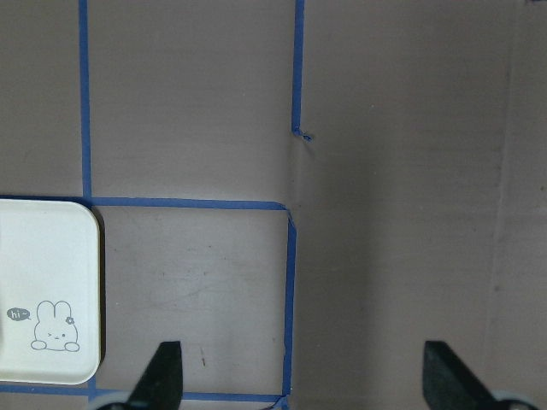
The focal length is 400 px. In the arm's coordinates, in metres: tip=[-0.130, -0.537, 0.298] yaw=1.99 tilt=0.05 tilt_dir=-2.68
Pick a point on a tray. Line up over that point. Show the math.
Tray: pixel (48, 274)
Where the gripper would land: (289, 238)
Offset right in the image ≈ -0.289 m
Offset up in the image ≈ -0.037 m
Image right, in the arm's axes = (cos(yaw), sin(yaw)) = (cos(1.99), sin(1.99)) = (-0.407, 0.913)
Image up, in the arm's axes = (-sin(yaw), cos(yaw)) = (-0.913, -0.407)
Move = offset right × image right + offset up × image up = -0.289 × (-0.407, 0.913) + (-0.037) × (-0.913, -0.407) = (0.151, -0.249) m
New position = tip + move = (-0.130, -0.537) + (0.151, -0.249) = (0.021, -0.786) m
Distance to move = √(0.151² + (-0.249)²) = 0.291 m
Already lined up (within 0.02 m)? 0.291 ≥ 0.02, so no
